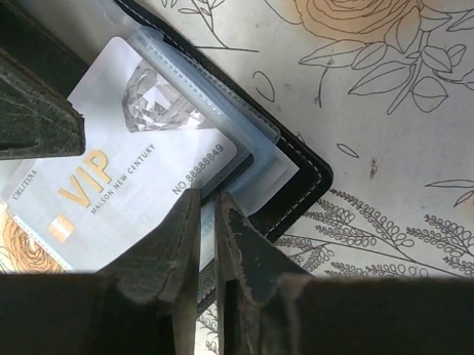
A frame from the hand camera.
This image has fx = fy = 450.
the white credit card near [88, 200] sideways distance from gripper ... Left 4.4 cm
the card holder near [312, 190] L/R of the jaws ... Right
